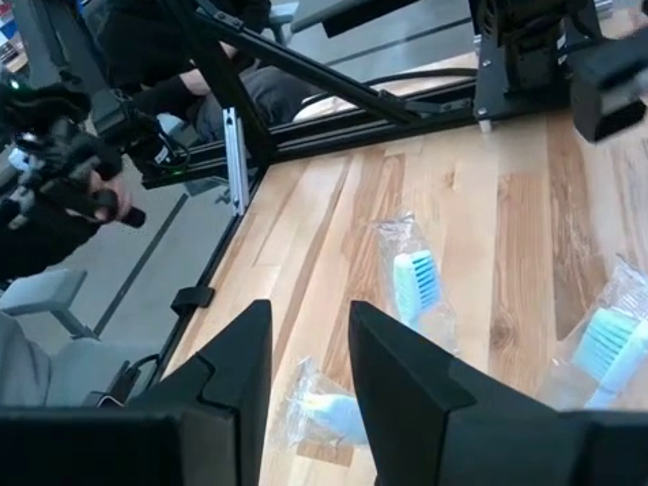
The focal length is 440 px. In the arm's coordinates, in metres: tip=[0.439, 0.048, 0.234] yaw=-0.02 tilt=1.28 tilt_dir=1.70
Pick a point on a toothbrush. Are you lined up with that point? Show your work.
Toothbrush: at (620, 336)
Where the gripper would land if lowered vertically: below the picture
Offset right in the picture: about 0.075 m
Offset up in the picture: about 0.011 m
Picture right, in the arm's axes = (cos(yaw), sin(yaw)) = (cos(-0.02), sin(-0.02)) = (1.000, -0.020)
Picture up, in the arm's axes = (-sin(yaw), cos(yaw)) = (0.020, 1.000)
Move = offset right * picture right + offset up * picture up = 0.075 * (1.000, -0.020) + 0.011 * (0.020, 1.000) = (0.075, 0.009) m
New position = tip + move = (0.439, 0.048) + (0.075, 0.009) = (0.514, 0.057) m
Length of the move = sqrt(0.075^2 + 0.009^2) = 0.076 m
Lined up (within 0.02 m)? 0.076 >= 0.02, so no
